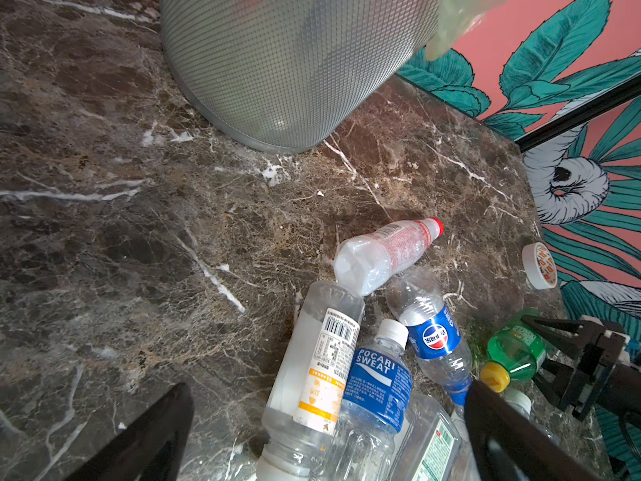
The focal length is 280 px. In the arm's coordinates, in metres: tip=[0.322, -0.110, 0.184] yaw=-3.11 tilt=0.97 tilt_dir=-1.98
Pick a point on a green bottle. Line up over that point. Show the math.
Green bottle: pixel (516, 346)
Spot straight below the gripper: (214, 373)
Offset right in the picture ≈ 0.371 m
Offset up in the picture ≈ 0.020 m
Picture right, in the arm's axes = (cos(yaw), sin(yaw)) = (cos(-3.11), sin(-3.11)) = (-1.000, -0.032)
Picture up, in the arm's axes = (-sin(yaw), cos(yaw)) = (0.032, -1.000)
Move = offset right × picture right + offset up × picture up = 0.371 × (-1.000, -0.032) + 0.020 × (0.032, -1.000) = (-0.370, -0.032) m
New position = tip + move = (0.322, -0.110) + (-0.370, -0.032) = (-0.048, -0.142) m
Distance to move = √((-0.370)² + (-0.032)²) = 0.371 m
Already lined up (within 0.02 m)? 0.371 ≥ 0.02, so no
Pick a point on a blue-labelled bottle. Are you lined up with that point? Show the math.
Blue-labelled bottle: pixel (414, 299)
Spot straight below the gripper: (214, 373)
Offset right in the picture ≈ 0.191 m
Offset up in the picture ≈ 0.066 m
Picture right, in the arm's axes = (cos(yaw), sin(yaw)) = (cos(-3.11), sin(-3.11)) = (-1.000, -0.032)
Picture up, in the arm's axes = (-sin(yaw), cos(yaw)) = (0.032, -1.000)
Move = offset right × picture right + offset up × picture up = 0.191 × (-1.000, -0.032) + 0.066 × (0.032, -1.000) = (-0.189, -0.072) m
New position = tip + move = (0.322, -0.110) + (-0.189, -0.072) = (0.133, -0.182) m
Distance to move = √((-0.189)² + (-0.072)²) = 0.202 m
Lined up (within 0.02 m)? 0.202 ≥ 0.02, so no
